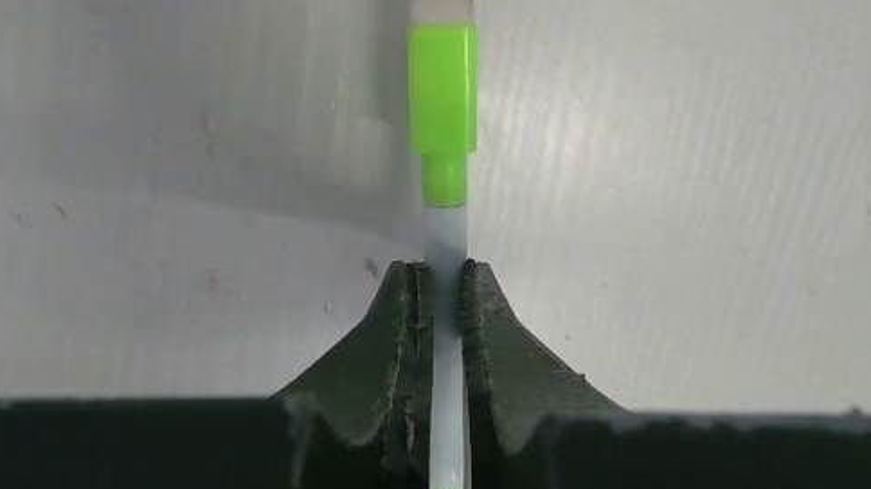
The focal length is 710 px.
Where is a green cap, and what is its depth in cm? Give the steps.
Location: (443, 51)
Edge pixels: (443, 26), (443, 207)
Apparent size = 207 - 26 = 181 px
Physical size ~ 3.4 cm
Depth = focal length * physical size / apparent size = 710 * 3.4 / 181 = 13.3 cm
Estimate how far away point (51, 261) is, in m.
0.14
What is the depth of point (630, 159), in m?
0.17
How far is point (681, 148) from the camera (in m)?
0.17
